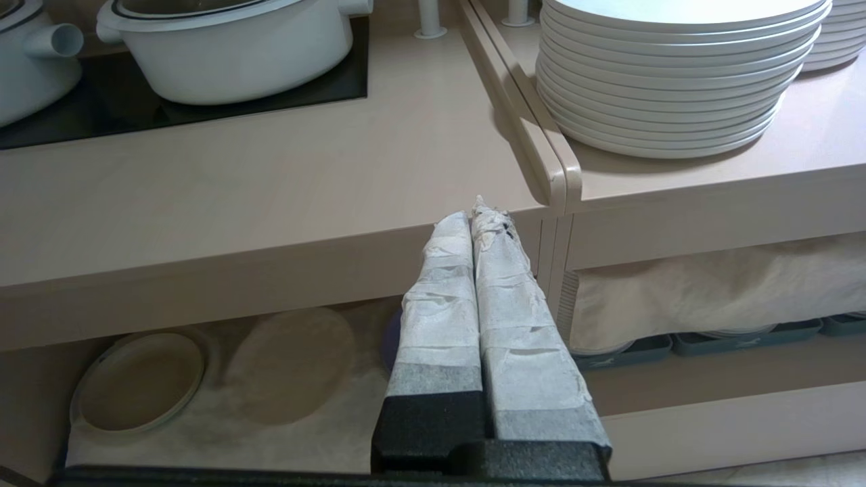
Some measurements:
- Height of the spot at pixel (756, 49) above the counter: 4.0 in
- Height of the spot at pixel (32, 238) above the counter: 0.0 in
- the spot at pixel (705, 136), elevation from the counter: 1.1 in
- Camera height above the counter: 10.0 in
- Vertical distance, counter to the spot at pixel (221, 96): 0.8 in
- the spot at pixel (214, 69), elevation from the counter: 2.2 in
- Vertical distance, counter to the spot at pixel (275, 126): 0.0 in
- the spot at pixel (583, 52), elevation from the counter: 3.7 in
